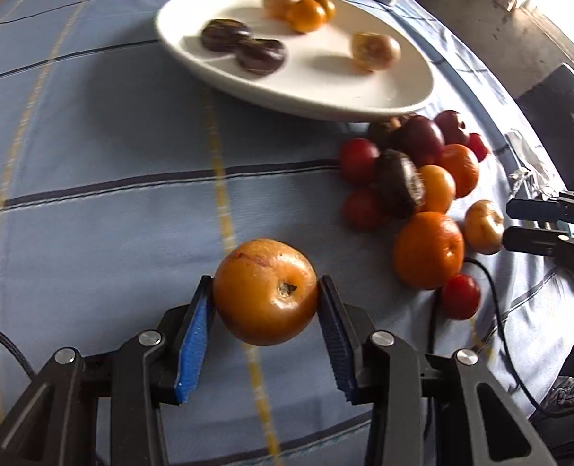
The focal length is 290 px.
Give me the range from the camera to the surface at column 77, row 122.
0.160 meters
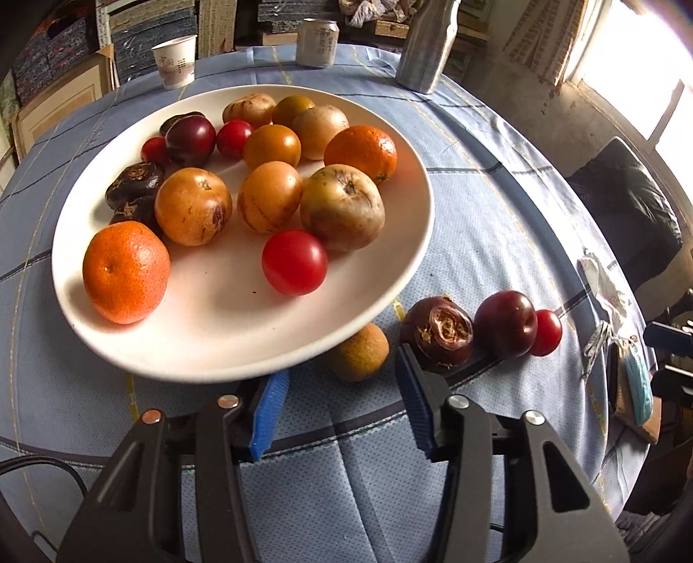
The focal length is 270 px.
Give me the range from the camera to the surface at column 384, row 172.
0.150 meters
